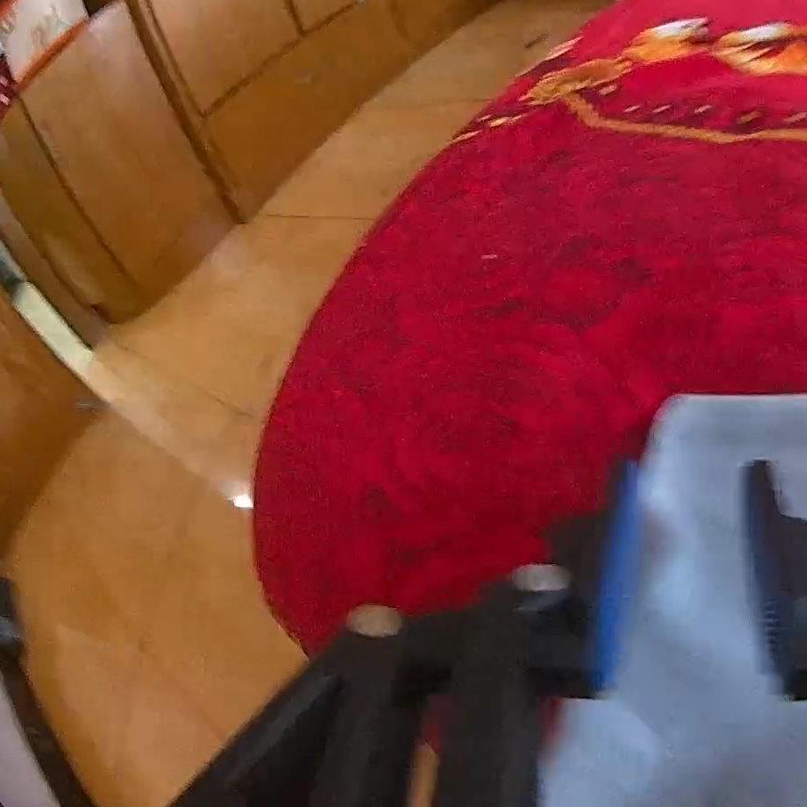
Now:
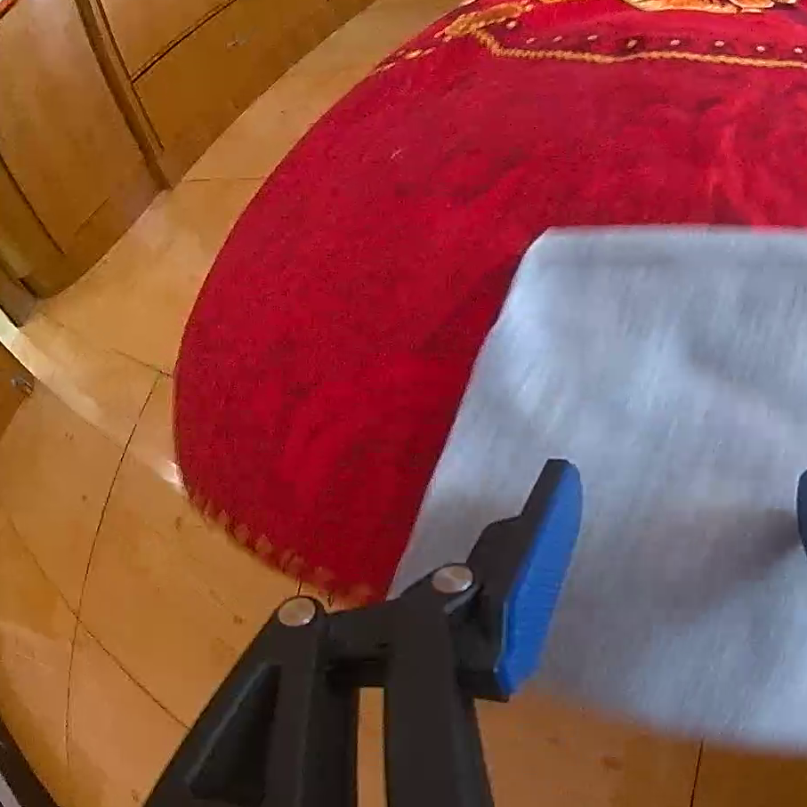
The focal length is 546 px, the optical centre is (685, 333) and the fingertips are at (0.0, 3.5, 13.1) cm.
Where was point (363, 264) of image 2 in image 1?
[467, 400]
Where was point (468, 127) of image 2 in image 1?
[574, 224]
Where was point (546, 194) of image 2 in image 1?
[676, 320]
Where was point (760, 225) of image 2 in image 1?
out of view
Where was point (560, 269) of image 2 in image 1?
[705, 437]
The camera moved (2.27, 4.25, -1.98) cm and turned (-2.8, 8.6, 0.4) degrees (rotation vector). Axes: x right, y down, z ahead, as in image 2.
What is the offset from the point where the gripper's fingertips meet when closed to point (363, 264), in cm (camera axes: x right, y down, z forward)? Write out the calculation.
Same point in image 1: (467, 400)
Lens distortion: too large to triangulate
Depth by eye ≈ 18.0 cm
Right of the camera ≈ -12.2 cm
Down from the camera ≈ -2.6 cm
From the fingertips = (right, down, depth) - fingertips = (-12.2, -2.6, 18.0) - (0.0, 3.5, 13.1) = (-12.2, -6.1, 4.9) cm
Would closing now pinch that exact spot? no
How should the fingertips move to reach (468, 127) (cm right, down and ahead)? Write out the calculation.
Same point in image 1: (574, 224)
Lens distortion: too large to triangulate
Depth by eye ≈ 23.2 cm
Right of the camera ≈ -10.3 cm
Down from the camera ≈ -9.8 cm
From the fingertips = (right, down, depth) - fingertips = (-10.3, -9.8, 23.2) - (0.0, 3.5, 13.1) = (-10.3, -13.3, 10.1) cm
Would closing now pinch that exact spot? no
